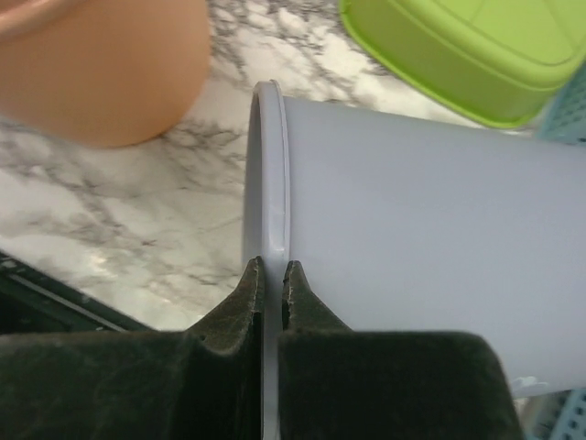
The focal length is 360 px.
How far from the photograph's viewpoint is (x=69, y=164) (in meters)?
0.374

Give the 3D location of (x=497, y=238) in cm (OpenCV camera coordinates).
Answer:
(8.7, 0.7, 15.4)

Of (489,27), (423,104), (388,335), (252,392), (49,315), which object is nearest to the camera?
(388,335)

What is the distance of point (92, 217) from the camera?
374mm

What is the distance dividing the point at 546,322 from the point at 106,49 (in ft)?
0.878

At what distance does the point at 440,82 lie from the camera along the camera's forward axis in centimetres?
38.8

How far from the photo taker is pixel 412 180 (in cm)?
15.4

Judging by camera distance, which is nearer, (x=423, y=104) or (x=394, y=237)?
(x=394, y=237)

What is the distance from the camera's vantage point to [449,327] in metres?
0.148

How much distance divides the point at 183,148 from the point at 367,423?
389 millimetres

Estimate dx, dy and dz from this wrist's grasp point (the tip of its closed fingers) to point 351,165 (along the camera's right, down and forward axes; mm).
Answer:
(29, -44, 4)

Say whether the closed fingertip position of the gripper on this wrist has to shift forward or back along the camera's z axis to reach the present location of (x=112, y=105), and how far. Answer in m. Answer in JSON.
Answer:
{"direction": "forward", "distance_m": 0.120}

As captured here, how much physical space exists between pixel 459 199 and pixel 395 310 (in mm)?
56

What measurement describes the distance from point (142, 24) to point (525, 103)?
14.48 inches

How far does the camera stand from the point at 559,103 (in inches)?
15.88

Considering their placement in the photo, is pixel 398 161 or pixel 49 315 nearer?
pixel 398 161

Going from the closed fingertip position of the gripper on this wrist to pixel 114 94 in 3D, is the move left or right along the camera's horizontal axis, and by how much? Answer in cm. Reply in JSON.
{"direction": "left", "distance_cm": 12.5}

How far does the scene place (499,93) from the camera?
1.200ft

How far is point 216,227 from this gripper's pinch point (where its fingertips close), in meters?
0.248

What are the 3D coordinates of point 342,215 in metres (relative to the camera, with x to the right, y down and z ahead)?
(0.019, -0.003, 0.145)

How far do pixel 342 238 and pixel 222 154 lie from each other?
0.276 metres

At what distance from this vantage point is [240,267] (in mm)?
383

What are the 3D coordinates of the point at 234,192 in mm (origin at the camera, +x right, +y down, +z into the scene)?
(-66, -33, 387)

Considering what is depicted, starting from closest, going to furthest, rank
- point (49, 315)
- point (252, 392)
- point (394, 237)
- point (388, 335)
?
point (388, 335) < point (252, 392) < point (394, 237) < point (49, 315)

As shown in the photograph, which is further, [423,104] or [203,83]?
[423,104]

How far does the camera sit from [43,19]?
0.159 meters

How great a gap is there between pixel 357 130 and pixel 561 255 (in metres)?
0.107
